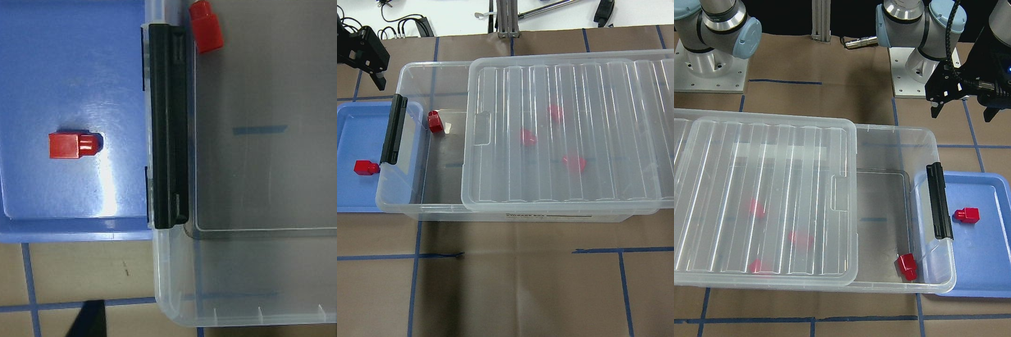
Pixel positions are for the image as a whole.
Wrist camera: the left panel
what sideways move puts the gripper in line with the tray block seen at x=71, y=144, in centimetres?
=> left 16.7 centimetres
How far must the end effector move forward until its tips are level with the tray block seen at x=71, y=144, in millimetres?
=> 324 millimetres
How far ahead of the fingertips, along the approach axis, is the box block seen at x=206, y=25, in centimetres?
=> 31.0 centimetres
